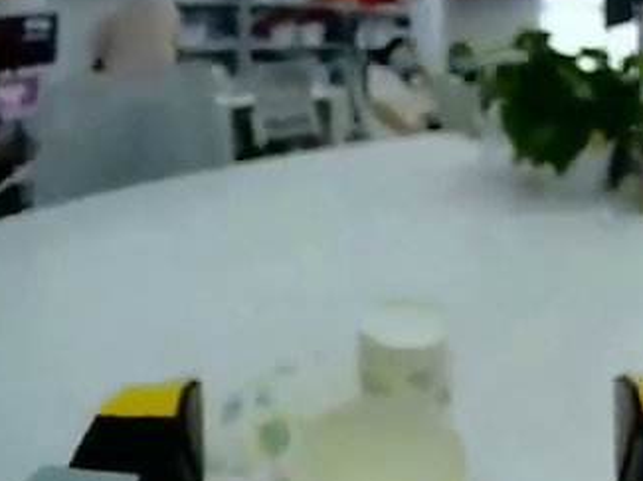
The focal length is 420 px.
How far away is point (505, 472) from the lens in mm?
214

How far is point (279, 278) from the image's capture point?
1.554 feet

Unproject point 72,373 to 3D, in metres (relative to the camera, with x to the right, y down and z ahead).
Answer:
(-0.229, 0.121, 0.318)

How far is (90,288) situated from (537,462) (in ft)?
1.599

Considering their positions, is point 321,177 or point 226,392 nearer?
point 226,392

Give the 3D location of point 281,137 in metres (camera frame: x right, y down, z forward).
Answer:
(-0.280, -0.692, 2.814)

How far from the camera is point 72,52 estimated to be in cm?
384.8

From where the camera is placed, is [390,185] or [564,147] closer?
[564,147]

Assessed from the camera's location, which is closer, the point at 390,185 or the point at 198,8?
the point at 390,185

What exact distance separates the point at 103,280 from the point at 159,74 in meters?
0.593

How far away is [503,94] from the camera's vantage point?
0.647 meters

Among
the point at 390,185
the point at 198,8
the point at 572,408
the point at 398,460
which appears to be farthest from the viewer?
the point at 198,8

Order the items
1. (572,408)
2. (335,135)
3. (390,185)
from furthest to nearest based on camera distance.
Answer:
(335,135), (390,185), (572,408)

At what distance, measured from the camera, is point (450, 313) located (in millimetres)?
384

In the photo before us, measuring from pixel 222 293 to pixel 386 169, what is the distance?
0.554m

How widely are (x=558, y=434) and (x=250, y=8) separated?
5437 mm

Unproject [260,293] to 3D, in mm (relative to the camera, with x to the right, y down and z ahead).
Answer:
(-66, 57, 443)

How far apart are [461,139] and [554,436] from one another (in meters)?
1.090

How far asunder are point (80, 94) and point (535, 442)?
0.996 meters

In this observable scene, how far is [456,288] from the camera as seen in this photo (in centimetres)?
42.6

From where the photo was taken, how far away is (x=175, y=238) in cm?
59.0

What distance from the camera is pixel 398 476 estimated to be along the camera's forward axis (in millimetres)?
146

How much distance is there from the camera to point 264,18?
187.30 inches
